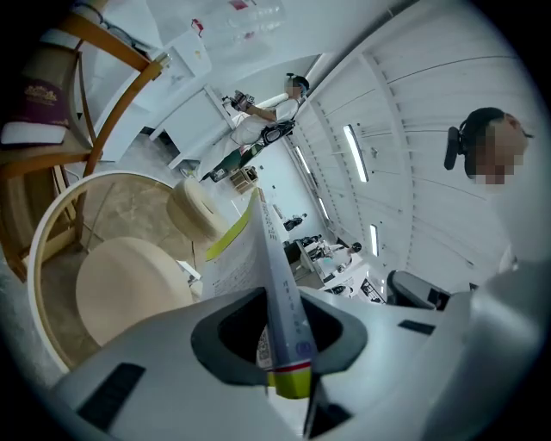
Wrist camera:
Is the spot at (300, 258) more in the foreground than the spot at (240, 200)? Return a boolean.

true

the spot at (374, 183) further from lens than the spot at (374, 207)
Return a boolean.

false

Report the depth difference of the spot at (263, 172) with respect to the spot at (336, 175).

roughly 1.21 meters

Report the depth value at the spot at (383, 257).

roughly 3.56 meters

In the actual world, the spot at (374, 183) is how far from the spot at (383, 257)?

roughly 2.68 meters

